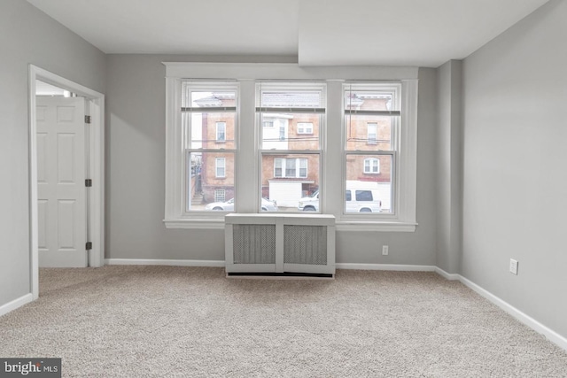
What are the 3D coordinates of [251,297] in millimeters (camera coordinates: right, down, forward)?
(-299, 1006, 3221)

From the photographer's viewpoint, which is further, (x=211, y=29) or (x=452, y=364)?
(x=211, y=29)

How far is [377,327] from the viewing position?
261 centimetres

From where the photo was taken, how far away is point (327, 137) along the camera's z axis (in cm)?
418

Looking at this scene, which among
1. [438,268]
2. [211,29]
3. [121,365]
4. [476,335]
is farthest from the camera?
[438,268]

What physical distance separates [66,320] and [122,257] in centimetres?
164

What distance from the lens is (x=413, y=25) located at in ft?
9.70

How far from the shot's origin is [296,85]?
13.8 ft

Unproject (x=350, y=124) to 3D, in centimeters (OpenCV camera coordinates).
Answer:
(81, -79, 425)

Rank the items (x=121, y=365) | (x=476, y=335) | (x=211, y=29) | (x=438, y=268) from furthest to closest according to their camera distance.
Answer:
(x=438, y=268) → (x=211, y=29) → (x=476, y=335) → (x=121, y=365)

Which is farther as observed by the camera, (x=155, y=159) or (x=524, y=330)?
(x=155, y=159)

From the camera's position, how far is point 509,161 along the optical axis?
297 cm

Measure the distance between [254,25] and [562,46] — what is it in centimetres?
246

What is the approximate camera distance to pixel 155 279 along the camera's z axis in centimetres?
375

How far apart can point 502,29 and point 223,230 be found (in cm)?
346

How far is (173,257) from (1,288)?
1.77m

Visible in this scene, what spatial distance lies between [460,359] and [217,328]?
1.63 metres

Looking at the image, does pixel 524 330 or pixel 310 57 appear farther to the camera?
pixel 310 57

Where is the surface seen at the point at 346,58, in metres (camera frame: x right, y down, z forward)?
(0.70, -1.44, 3.86)

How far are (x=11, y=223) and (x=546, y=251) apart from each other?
13.6ft

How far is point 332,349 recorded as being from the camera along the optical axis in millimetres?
2281

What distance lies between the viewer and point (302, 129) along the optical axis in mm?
4242

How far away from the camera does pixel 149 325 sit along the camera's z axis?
261cm
